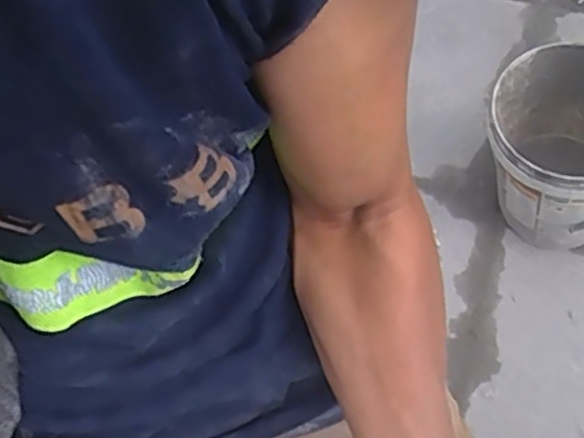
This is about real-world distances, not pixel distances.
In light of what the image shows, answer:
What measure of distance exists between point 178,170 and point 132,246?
4.5 cm

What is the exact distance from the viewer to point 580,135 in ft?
4.101

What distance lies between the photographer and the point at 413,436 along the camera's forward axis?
0.371m

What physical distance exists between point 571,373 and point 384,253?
93.7 centimetres

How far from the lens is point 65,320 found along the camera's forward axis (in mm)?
327

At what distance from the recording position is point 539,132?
50.00 inches

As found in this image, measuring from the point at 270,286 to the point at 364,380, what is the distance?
0.254ft

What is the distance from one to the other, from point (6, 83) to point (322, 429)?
37.4cm

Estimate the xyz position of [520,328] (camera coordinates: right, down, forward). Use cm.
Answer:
(44.3, 21.5, 120.4)

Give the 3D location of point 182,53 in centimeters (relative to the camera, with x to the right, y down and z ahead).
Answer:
(-3.0, -4.9, 21.0)

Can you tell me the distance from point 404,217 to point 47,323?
180 millimetres

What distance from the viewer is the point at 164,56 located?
8.24 inches

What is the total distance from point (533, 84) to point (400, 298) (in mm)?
951

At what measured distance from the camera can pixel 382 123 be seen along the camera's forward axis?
0.989 feet

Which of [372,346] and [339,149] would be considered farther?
[372,346]

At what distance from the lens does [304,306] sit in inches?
15.97

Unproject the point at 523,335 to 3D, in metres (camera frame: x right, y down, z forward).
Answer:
(0.446, 0.227, 1.196)

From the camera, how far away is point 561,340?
3.828 ft

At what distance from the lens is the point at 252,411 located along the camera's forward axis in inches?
17.43
